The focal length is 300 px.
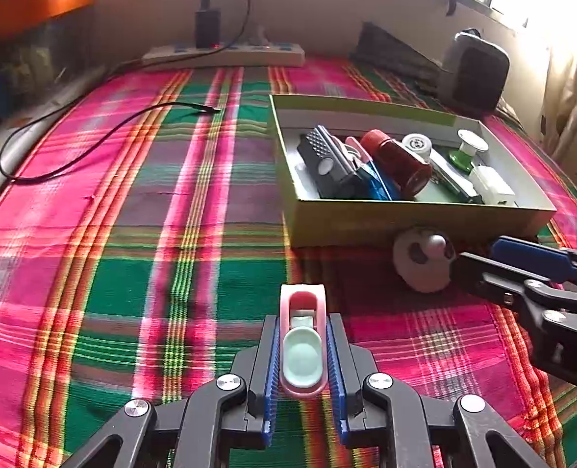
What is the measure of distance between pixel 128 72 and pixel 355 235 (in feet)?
1.505

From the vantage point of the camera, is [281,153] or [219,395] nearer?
[219,395]

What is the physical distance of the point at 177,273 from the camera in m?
0.158

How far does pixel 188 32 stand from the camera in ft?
1.465

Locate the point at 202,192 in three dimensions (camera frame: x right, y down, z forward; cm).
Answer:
(-6.0, -2.9, 20.4)

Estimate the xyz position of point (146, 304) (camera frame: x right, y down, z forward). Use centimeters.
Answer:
(-7.5, 3.6, 14.3)

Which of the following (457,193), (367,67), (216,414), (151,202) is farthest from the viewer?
(367,67)

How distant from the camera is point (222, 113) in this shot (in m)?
0.287

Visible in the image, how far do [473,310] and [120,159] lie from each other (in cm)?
28.8

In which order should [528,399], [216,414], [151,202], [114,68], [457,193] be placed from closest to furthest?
[216,414] < [528,399] < [151,202] < [457,193] < [114,68]

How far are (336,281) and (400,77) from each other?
48.3 cm

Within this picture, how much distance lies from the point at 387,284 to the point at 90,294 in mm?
170

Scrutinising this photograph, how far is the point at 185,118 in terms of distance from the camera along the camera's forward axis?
0.901ft

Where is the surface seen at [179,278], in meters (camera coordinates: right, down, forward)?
(-0.060, 0.024, 0.155)

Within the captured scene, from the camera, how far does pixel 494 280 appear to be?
109mm

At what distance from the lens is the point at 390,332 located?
146 mm

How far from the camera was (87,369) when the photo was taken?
11.3 centimetres

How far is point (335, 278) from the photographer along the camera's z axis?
16.6cm

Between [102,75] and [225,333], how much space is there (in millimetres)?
520

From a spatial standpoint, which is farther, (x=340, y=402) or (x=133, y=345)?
(x=133, y=345)

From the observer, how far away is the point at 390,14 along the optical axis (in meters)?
0.448

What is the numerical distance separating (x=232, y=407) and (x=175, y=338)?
75mm

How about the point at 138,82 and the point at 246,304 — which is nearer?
the point at 246,304
